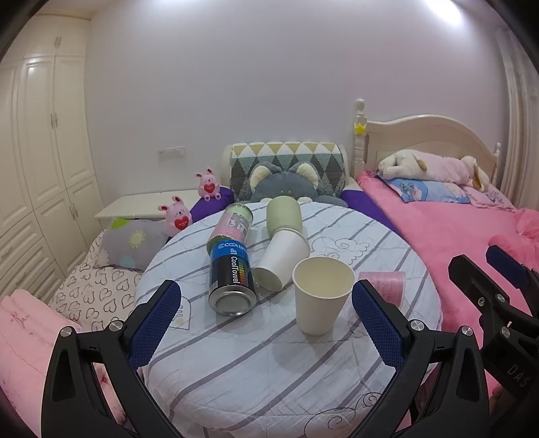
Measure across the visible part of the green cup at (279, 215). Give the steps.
Actual span ≈ 7.1 cm
Edge pixels: (266, 218), (300, 212)
Span in the image = sqrt((300 - 266)^2 + (218 - 212)^2) = 35 px
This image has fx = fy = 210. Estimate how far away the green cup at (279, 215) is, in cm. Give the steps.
Distance = focal length * actual span / span in the image = 210 * 7.1 / 35 = 42.6 cm
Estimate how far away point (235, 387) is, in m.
0.174
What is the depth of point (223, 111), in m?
1.158
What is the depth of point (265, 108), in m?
1.136
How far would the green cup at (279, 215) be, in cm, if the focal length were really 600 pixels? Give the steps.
Distance = focal length * actual span / span in the image = 600 * 7.1 / 35 = 121.7 cm
